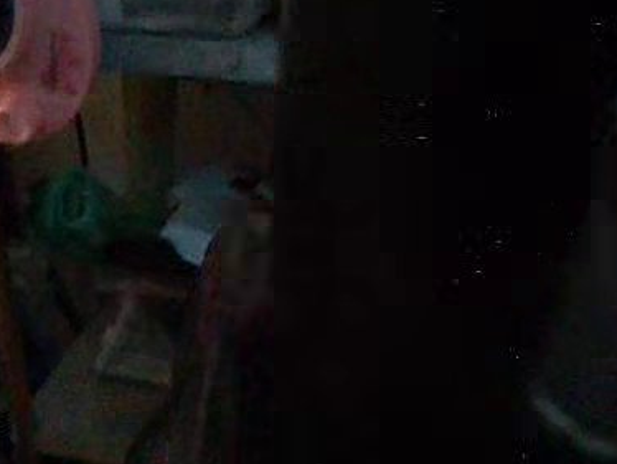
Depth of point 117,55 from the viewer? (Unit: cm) 38.7 cm
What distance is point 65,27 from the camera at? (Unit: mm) 346 mm
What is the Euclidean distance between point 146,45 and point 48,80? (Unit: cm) 5.7 cm
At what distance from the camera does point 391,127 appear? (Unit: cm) 4.8 cm
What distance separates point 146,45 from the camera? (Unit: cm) 38.3 cm
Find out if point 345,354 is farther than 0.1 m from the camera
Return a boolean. False
